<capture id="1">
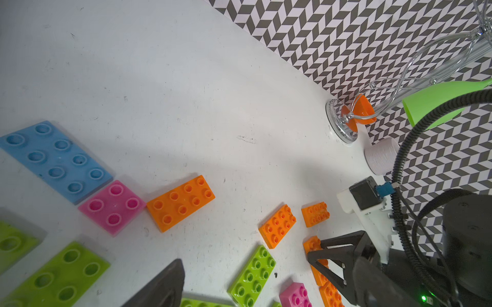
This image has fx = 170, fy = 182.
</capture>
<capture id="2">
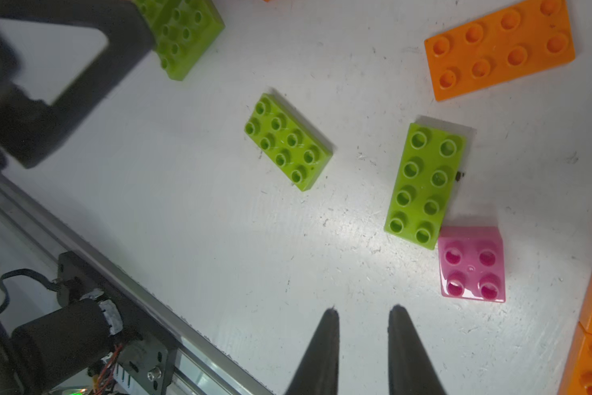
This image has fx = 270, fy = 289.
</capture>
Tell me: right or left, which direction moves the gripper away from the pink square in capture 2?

Left

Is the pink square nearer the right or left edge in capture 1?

Left

